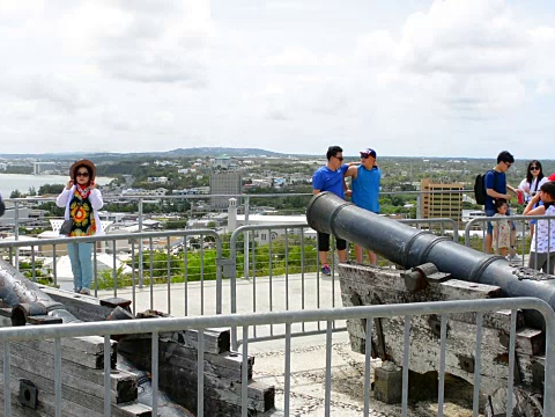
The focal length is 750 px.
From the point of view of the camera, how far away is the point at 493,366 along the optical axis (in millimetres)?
5066

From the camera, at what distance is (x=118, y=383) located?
3.51 meters

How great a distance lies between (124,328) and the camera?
8.94 feet

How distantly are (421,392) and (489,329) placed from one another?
1.19 metres

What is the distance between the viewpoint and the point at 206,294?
9362mm

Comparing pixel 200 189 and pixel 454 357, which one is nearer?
pixel 454 357

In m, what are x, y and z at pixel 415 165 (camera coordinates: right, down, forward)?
(5.96, -1.87, 32.67)

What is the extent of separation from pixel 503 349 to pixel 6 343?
3.42 meters

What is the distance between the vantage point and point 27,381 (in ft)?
12.9

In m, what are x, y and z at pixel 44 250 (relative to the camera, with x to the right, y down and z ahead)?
(-2.48, 0.45, 7.91)

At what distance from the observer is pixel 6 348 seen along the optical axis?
2.69 meters

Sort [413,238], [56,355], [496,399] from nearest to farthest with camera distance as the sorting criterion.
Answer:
[56,355]
[496,399]
[413,238]

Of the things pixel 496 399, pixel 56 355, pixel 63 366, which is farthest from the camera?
pixel 496 399

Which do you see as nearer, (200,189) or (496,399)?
(496,399)

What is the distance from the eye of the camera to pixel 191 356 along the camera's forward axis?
4059mm

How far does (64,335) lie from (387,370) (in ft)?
12.3

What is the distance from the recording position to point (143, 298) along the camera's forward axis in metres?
9.39

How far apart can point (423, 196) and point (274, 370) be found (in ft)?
22.2

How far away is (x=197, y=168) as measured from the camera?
21.3 m

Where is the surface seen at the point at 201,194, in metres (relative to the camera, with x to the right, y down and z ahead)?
(-1.21, -0.23, 11.93)

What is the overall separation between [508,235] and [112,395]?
7.61 metres

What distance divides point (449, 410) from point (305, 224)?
2467mm

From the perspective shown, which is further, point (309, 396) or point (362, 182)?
point (362, 182)
